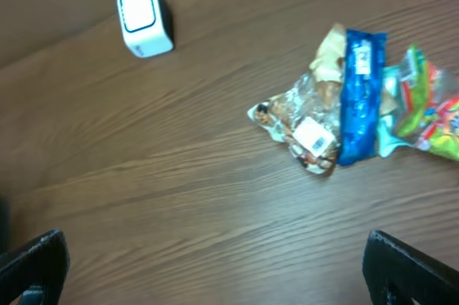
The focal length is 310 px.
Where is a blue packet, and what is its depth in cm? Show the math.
Pixel: (364, 55)
Endpoints: (355, 161), (367, 33)
Apparent size = sqrt((367 - 355)**2 + (161 - 33)**2) = 129 px
True size ~ 18.0 cm
Distance from the camera = focal length * true size / apparent size = 310 * 18.0 / 129 = 43.3 cm
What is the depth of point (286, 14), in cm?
56.9
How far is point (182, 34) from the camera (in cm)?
64.8
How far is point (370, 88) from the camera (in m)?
0.41
